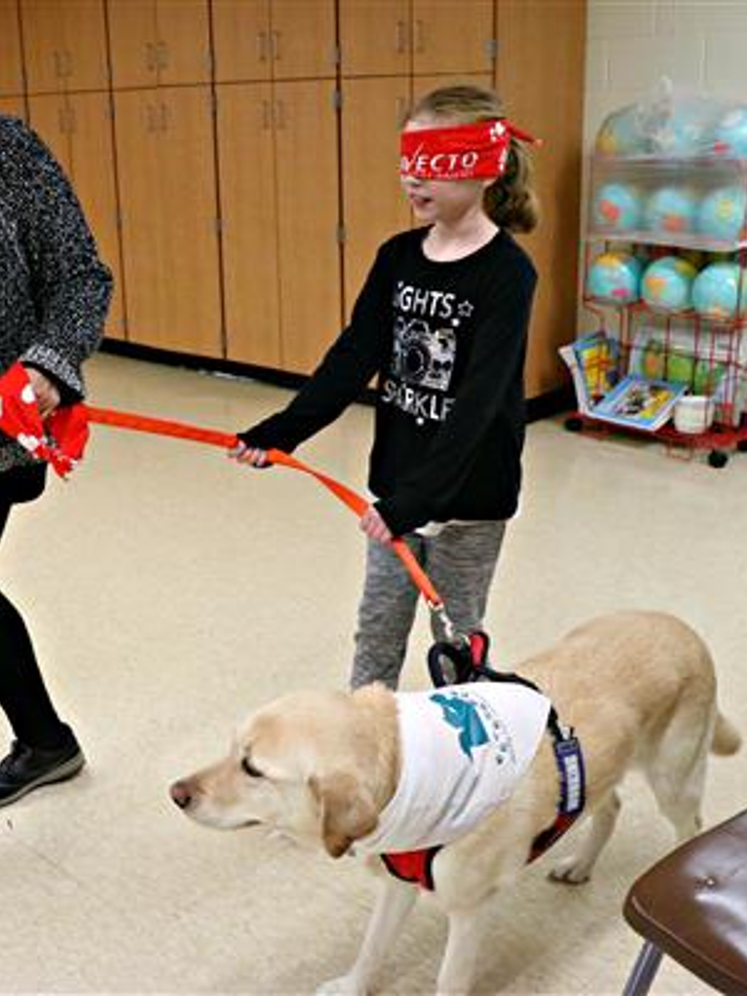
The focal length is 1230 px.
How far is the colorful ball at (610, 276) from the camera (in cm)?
496.5
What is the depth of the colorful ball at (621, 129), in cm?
485.5
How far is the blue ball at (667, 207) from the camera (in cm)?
471.7
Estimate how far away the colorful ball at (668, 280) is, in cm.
477.3
